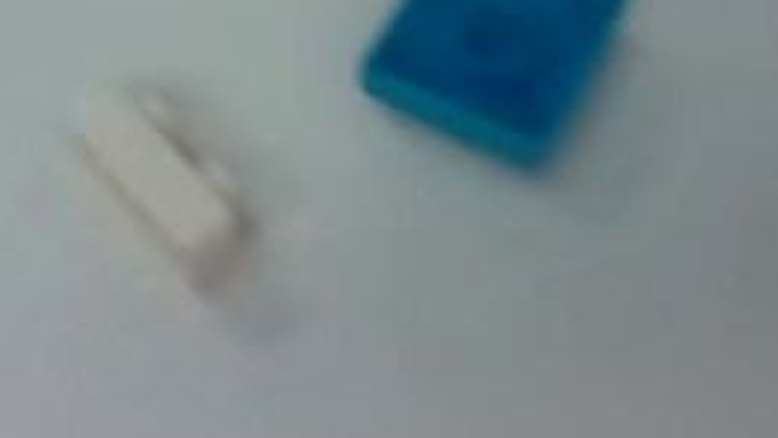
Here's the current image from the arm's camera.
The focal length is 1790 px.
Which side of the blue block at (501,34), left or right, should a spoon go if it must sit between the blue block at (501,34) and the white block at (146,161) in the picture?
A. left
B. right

A

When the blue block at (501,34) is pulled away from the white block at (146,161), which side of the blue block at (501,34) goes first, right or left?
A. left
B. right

B

